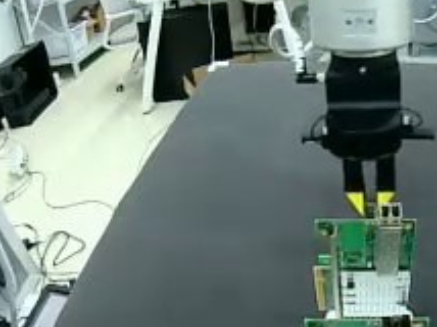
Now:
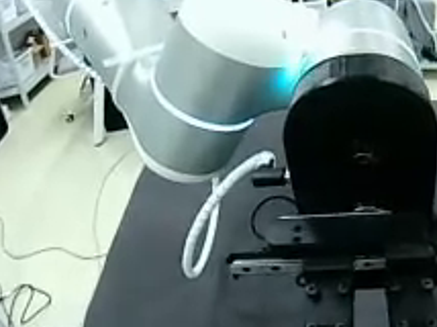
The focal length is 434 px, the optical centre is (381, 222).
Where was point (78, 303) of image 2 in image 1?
hidden
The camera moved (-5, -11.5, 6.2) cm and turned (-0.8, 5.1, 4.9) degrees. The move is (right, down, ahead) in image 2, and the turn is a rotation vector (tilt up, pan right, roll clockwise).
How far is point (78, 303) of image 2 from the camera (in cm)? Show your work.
In image 1: hidden, so can't triangulate
Estimated depth ≈ 133.6 cm
